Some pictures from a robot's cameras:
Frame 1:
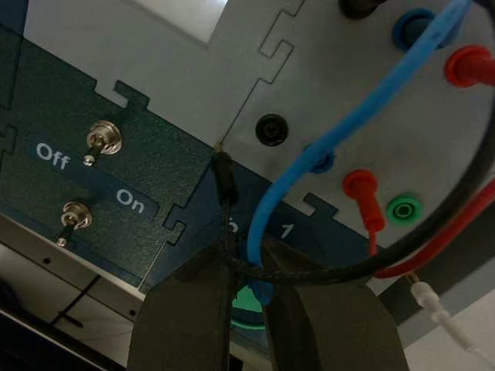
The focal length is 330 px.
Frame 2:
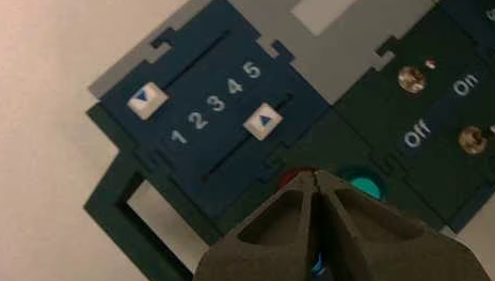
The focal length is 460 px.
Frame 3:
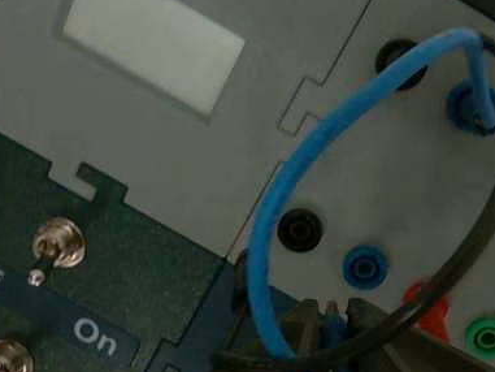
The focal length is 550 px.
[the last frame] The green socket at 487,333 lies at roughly 17 centimetres from the camera.
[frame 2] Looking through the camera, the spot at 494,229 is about 36 centimetres away.
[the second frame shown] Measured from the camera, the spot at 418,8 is 29 centimetres away.
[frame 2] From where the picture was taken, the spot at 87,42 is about 37 centimetres away.
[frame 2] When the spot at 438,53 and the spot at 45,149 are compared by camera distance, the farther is the spot at 45,149.
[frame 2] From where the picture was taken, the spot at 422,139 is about 28 centimetres away.
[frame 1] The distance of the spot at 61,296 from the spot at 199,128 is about 44 centimetres.
